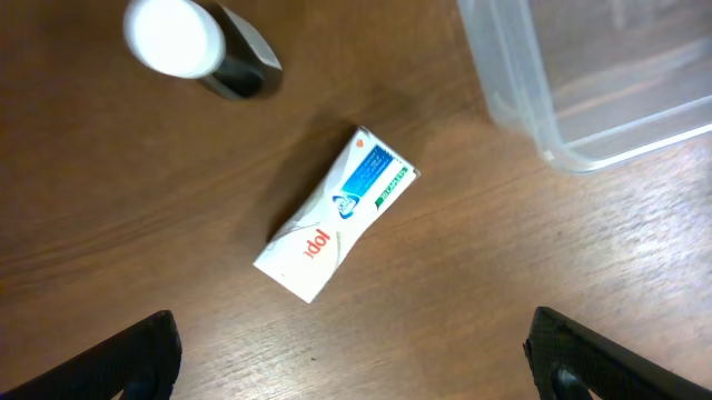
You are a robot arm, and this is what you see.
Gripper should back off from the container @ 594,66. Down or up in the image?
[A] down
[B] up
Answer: A
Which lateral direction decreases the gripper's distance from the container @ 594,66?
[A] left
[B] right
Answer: B
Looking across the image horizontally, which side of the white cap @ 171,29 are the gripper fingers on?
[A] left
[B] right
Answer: B
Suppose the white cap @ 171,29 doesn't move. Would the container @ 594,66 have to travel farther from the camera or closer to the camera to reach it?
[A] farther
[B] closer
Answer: B
